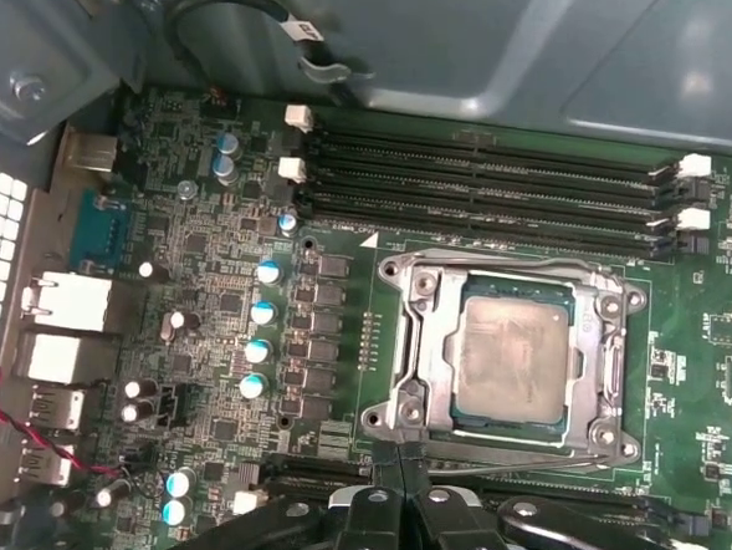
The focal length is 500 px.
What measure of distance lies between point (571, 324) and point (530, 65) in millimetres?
91

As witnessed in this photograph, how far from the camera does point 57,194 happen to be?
0.162m

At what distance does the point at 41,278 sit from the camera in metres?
0.155

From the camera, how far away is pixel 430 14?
14.5 cm

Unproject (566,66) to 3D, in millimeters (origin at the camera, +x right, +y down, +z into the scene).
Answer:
(64, -67, 156)

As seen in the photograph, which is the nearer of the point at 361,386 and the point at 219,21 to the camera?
the point at 219,21

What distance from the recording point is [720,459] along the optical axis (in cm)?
18.1

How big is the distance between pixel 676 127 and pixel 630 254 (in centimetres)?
5.1

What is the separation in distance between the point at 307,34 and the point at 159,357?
4.90 inches

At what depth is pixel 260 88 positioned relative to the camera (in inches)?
7.60

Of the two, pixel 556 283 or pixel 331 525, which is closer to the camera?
pixel 331 525

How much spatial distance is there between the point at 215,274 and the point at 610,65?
152 millimetres

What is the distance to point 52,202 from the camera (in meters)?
0.161

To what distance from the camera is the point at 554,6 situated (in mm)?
133

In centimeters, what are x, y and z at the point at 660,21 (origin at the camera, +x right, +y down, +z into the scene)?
(8.0, -6.8, 13.2)

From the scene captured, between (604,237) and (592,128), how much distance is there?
4.3 cm

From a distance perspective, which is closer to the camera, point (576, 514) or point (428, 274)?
point (576, 514)

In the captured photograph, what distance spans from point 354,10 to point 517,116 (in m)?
0.077

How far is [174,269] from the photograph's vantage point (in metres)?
0.186

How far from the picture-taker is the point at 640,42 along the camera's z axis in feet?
0.463

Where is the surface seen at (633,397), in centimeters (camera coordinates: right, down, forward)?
(10.0, 4.6, 18.4)

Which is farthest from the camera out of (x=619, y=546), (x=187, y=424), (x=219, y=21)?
(x=187, y=424)

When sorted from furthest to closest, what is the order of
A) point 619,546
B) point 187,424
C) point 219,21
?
1. point 187,424
2. point 219,21
3. point 619,546
